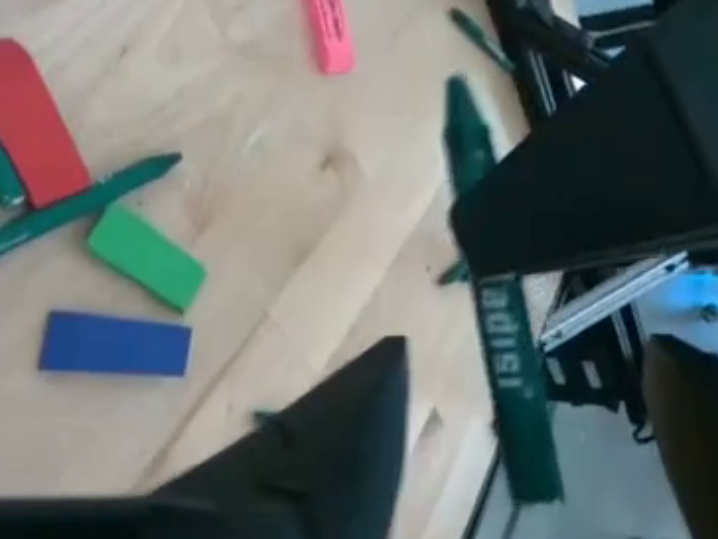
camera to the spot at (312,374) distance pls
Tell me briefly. Roughly 0.319 m from the viewpoint.
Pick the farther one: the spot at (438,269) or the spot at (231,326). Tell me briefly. It would be the spot at (438,269).
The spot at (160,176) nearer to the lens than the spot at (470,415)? yes
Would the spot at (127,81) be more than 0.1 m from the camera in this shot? yes
